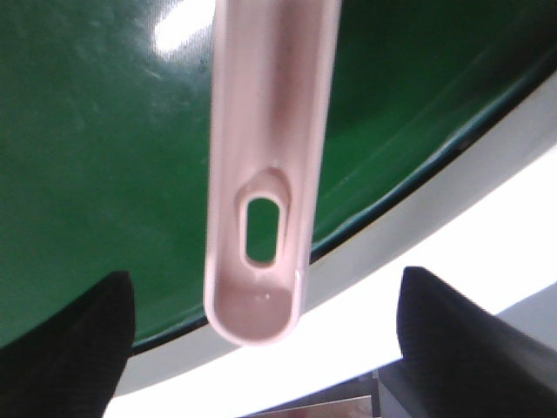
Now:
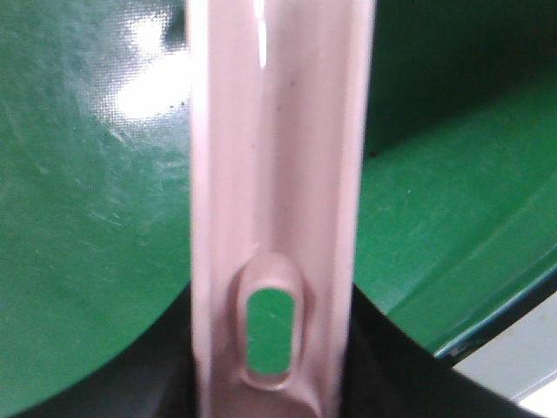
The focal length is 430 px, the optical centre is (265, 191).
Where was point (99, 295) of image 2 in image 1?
[53, 43]
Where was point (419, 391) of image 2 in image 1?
on the gripper
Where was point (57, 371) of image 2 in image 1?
[18, 156]
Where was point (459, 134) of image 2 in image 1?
out of view
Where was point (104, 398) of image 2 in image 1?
on the gripper
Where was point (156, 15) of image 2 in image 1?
out of view
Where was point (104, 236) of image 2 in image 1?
out of view
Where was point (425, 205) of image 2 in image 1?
out of view
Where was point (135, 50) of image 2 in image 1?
out of view
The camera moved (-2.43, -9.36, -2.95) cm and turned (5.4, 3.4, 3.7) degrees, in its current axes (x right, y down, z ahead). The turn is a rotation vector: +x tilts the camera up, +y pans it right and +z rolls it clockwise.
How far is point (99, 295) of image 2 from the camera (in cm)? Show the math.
Same point in image 1: (53, 43)
Lens distortion: small
Corrected for the turn = (53, 43) rotated by (-5.4, -3.4, -3.7) degrees = (18, 98)
Disparity in y = 98 - 295 = -197 px
Pixels from centre = 98 - 191 = -93 px
Depth = (focal length × move down - pixels from centre × move ahead) / disparity = (430 × (-9.36) - (-93) × (-2.95)) / (-197) = (-4024.8 - 274.35) / (-197) = -4299.15 / (-197) = 21.8 cm
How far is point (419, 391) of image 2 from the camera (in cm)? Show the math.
Same point in image 1: it moves with the camera, so can't triangulate
Depth ≈ 6.5 cm
